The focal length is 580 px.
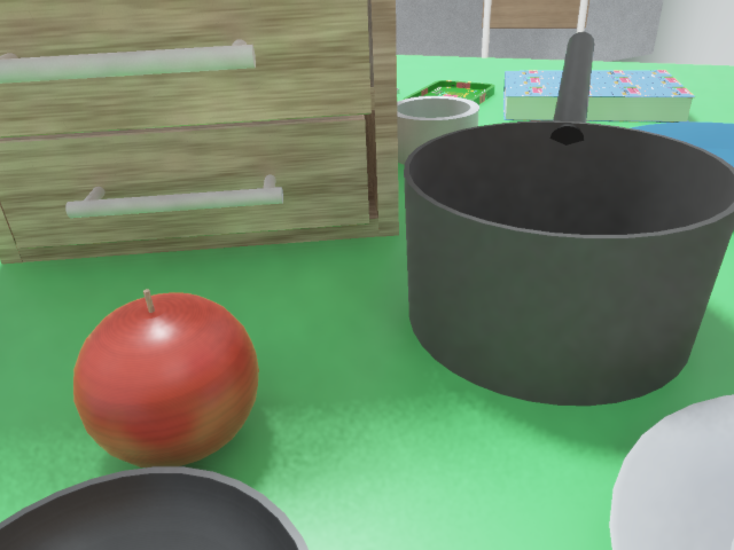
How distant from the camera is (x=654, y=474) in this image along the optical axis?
23.3cm

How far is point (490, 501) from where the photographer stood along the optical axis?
0.245m

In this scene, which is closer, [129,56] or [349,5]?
[129,56]

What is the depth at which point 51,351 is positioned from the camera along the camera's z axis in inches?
13.69

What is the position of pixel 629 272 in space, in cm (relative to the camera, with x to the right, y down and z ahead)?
(11.2, -0.1, 25.0)

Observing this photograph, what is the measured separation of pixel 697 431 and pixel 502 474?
0.085m

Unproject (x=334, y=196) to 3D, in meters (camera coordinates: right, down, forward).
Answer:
(-0.024, -0.058, 0.427)

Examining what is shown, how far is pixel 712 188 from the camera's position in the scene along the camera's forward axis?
0.316 meters

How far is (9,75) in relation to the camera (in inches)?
10.99

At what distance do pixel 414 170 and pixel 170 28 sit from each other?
0.153 meters

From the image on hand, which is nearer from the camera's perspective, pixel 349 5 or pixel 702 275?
pixel 702 275

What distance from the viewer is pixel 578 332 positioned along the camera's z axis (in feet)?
0.878

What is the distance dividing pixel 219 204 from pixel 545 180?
221mm

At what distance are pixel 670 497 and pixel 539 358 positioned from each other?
0.078 m

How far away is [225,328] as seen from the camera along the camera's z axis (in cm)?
25.3

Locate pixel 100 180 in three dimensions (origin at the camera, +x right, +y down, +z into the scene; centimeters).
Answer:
(-18.7, -6.6, 40.7)

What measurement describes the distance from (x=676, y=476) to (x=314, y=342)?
19.4 centimetres

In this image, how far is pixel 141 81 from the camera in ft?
1.047

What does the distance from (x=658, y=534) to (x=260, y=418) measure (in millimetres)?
179

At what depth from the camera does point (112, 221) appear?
16.67 inches
